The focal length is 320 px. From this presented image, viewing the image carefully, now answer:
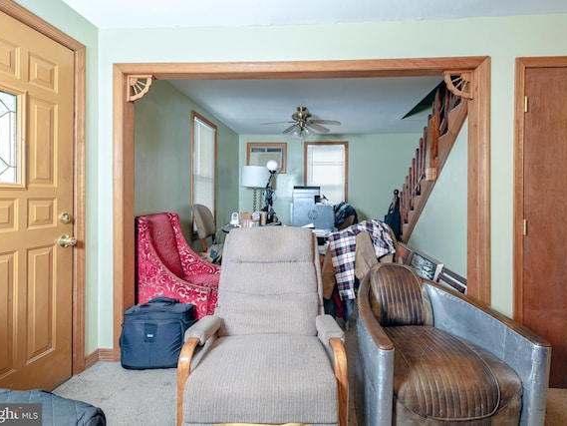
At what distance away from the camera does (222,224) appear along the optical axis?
5.23m

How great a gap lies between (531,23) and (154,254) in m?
2.99

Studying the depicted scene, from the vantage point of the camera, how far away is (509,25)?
202 centimetres

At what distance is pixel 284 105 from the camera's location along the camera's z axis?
4048 mm

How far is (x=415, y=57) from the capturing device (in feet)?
6.87

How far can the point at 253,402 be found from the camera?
4.13 ft

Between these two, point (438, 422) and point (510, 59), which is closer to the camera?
point (438, 422)

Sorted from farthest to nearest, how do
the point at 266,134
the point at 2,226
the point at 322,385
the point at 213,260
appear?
the point at 266,134 → the point at 213,260 → the point at 2,226 → the point at 322,385

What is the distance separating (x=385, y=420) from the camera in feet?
4.32

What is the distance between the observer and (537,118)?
6.52 feet

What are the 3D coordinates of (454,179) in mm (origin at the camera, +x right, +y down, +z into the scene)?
(1421, -280, 2629)

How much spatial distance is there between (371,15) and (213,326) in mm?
2097

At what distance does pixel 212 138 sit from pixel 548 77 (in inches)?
149

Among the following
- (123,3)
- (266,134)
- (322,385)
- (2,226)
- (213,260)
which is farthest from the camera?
(266,134)

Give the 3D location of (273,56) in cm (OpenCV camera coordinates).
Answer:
(-7, -106, 218)

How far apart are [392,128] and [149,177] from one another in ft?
13.2

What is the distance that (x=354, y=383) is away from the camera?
1.95 metres

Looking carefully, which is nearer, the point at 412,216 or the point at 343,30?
the point at 343,30

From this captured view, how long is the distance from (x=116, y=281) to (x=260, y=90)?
2355 millimetres

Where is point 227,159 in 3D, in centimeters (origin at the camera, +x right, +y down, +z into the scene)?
(-92, -89, 537)

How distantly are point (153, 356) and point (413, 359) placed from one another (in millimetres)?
1635

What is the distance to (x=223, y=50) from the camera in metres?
2.21

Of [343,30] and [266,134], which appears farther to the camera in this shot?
[266,134]
